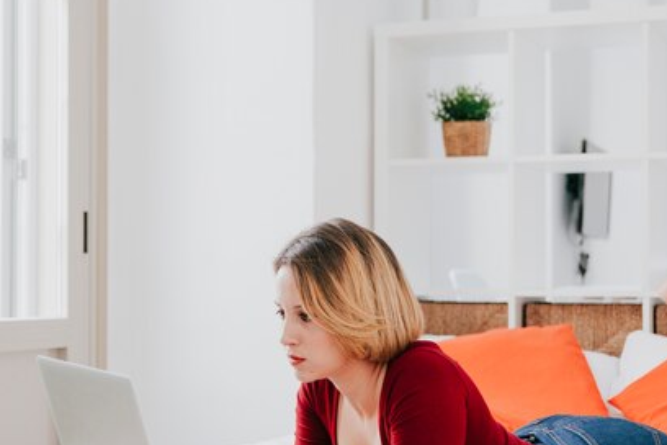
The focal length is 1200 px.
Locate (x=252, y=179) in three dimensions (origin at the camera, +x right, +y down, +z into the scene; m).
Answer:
(-0.22, -0.12, 3.33)

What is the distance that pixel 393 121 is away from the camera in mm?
3656

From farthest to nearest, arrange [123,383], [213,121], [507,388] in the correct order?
1. [213,121]
2. [507,388]
3. [123,383]

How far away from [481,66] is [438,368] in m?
3.72

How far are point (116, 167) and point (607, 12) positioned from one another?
1471mm

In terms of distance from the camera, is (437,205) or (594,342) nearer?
(594,342)

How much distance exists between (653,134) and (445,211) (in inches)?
76.5

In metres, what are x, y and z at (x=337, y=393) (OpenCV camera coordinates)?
(0.01, 0.27, 1.86)

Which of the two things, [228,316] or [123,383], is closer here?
[123,383]

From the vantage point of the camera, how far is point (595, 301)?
3.35m

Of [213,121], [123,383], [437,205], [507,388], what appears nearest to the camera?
[123,383]

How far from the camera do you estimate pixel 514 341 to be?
300 centimetres

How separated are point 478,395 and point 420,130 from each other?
2.27 m

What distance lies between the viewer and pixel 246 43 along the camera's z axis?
3.37 meters

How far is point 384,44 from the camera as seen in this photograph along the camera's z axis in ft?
11.8

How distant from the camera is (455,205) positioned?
5296mm

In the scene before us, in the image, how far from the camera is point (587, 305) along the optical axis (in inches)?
131

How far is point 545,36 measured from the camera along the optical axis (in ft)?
11.7

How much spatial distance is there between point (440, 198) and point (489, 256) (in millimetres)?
337

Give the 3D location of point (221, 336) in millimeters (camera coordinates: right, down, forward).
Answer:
(-313, 318, 3349)

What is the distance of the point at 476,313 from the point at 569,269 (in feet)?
6.72

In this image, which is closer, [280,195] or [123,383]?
[123,383]

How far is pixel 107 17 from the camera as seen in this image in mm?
3352
